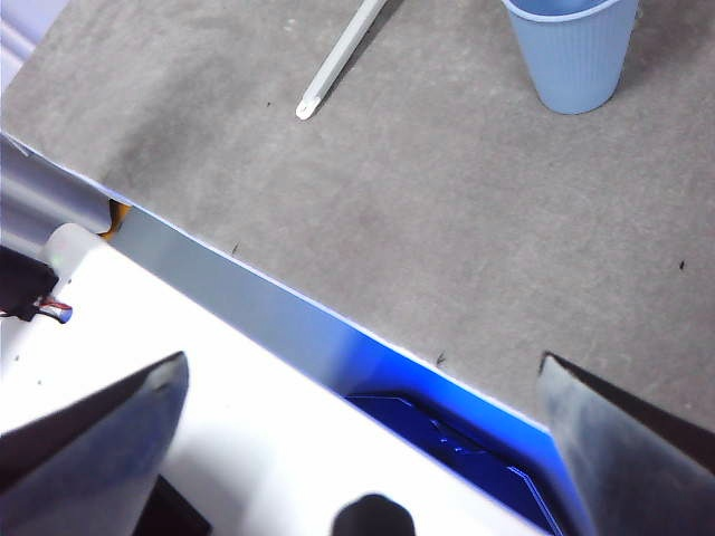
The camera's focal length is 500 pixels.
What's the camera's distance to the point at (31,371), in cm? 50.8 cm
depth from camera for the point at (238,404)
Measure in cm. 39.6 cm
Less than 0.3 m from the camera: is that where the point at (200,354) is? no
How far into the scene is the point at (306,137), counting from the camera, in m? 0.472 m
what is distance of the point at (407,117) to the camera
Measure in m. 0.435 m
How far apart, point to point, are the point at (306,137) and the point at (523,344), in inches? 10.8 in
